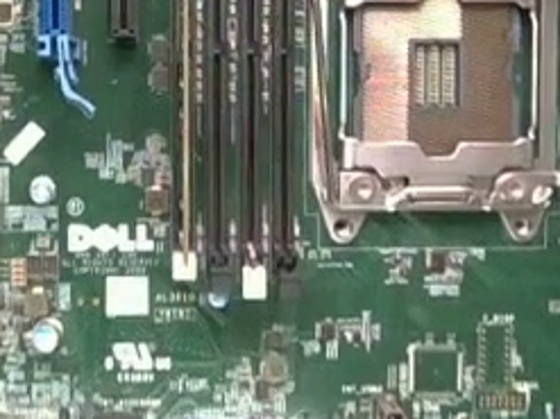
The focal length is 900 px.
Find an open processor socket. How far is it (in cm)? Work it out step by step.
Position in the image: (440, 78)
Edge pixels: (309, 75), (556, 72)
Apparent span = sqrt((556 - 309)^2 + (75 - 72)^2) = 247 px
Actual span: about 7.7 cm
Distance from the camera = focal length * actual span / apparent span = 900 * 7.7 / 247 = 28.1 cm
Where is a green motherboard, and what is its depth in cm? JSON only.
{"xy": [125, 180], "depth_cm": 27.8}
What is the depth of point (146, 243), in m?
0.278
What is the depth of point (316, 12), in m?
0.274
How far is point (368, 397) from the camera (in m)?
0.281
